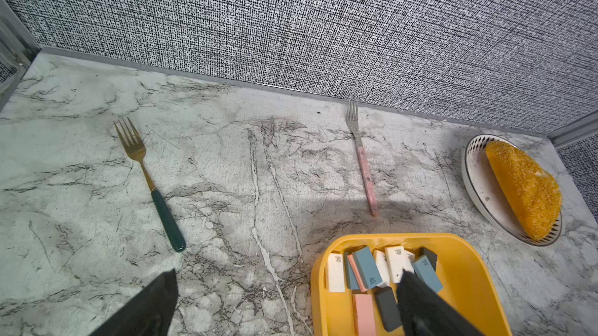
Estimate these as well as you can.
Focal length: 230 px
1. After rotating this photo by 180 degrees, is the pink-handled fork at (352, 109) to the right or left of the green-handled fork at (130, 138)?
left
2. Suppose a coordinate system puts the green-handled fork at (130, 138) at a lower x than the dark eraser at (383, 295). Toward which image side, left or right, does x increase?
right
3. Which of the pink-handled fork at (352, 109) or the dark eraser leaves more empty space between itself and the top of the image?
the dark eraser
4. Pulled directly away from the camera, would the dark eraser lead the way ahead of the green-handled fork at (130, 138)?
no
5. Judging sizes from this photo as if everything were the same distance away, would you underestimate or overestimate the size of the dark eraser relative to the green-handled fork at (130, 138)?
overestimate
